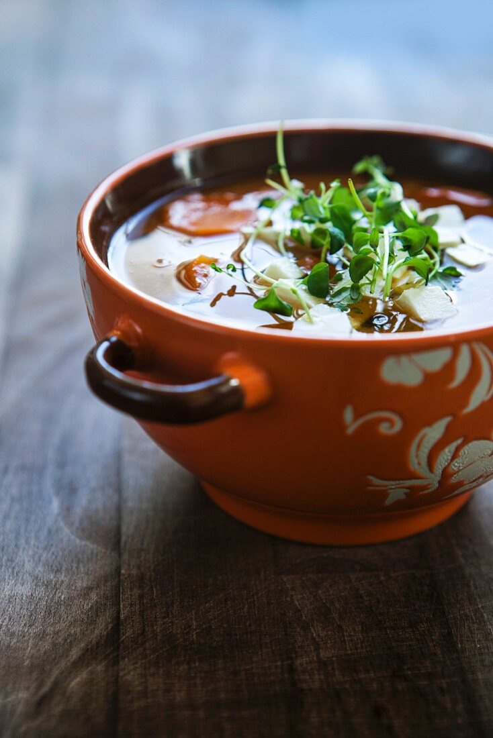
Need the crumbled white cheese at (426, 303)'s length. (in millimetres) Lengthwise, the crumbled white cheese at (426, 303) comes in at around 16 mm.
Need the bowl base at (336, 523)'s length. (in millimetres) Lengthwise, the bowl base at (336, 523) comes in at around 73 mm.
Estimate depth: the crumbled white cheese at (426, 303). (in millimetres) The distance between the lens and the crumbled white cheese at (426, 303) is 344 mm.
